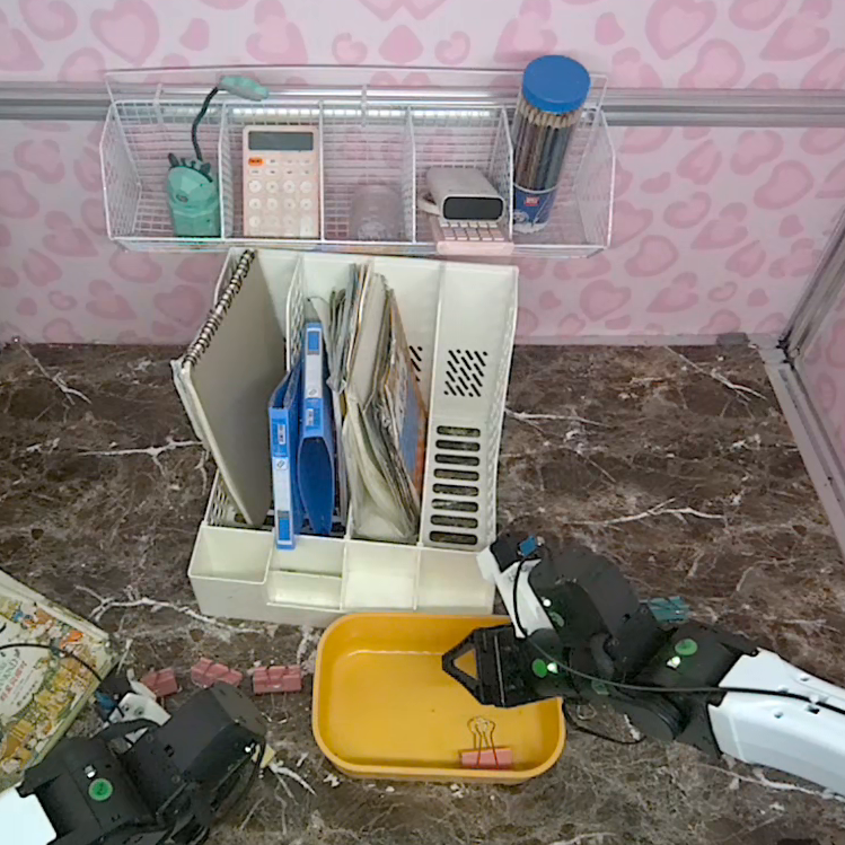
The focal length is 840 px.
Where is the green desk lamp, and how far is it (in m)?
(193, 193), 0.924 m
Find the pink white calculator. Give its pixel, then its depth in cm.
(280, 178), 96.8 cm
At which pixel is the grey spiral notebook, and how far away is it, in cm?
(227, 367), 83.0 cm
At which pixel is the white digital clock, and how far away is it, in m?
(461, 200), 0.886 m
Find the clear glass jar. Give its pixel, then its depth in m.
(375, 211), 0.972 m
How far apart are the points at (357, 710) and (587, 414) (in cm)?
51.2
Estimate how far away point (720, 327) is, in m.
1.26
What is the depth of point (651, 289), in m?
1.21
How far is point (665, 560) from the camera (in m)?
1.00
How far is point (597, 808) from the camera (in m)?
0.83
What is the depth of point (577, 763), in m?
0.85
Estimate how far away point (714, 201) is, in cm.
109.7
